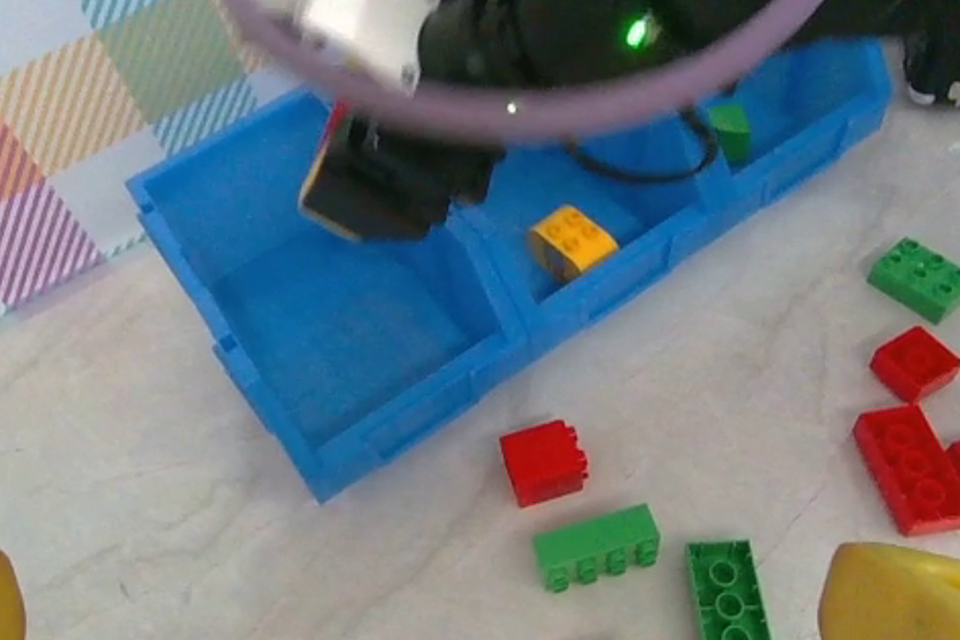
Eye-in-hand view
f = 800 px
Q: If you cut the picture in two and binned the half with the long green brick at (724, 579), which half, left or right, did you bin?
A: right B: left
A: A
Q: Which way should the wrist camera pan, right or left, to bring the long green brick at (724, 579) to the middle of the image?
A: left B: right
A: B
